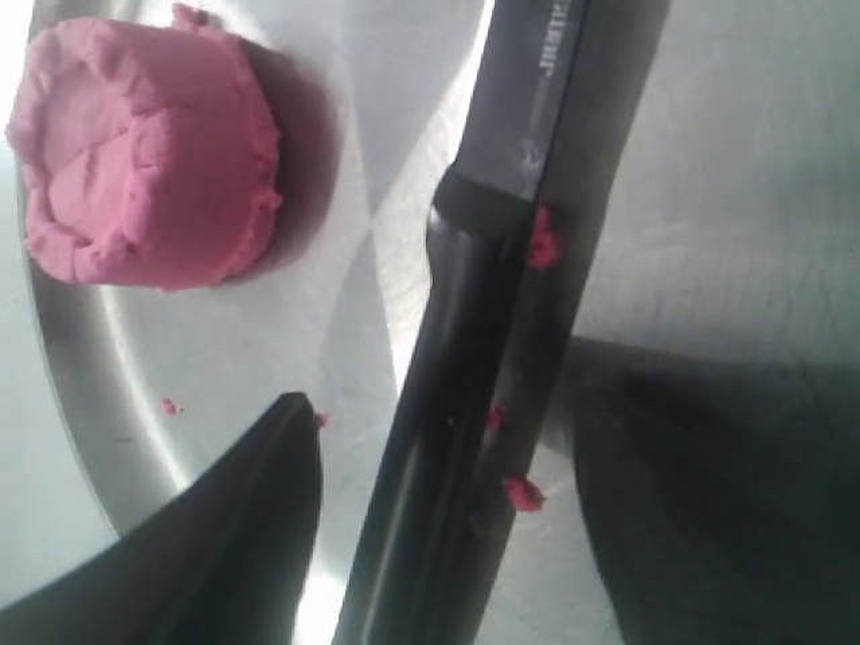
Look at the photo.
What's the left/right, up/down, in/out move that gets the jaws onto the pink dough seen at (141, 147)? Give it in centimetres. left: 5.9 cm, up: 5.4 cm and forward: 3.7 cm
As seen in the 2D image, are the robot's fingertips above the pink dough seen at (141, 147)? nope
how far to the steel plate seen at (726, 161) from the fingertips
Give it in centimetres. 7.3 cm
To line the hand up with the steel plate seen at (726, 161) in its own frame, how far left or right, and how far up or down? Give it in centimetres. right: 4.7 cm and up: 5.6 cm
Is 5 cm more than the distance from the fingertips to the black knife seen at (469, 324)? yep
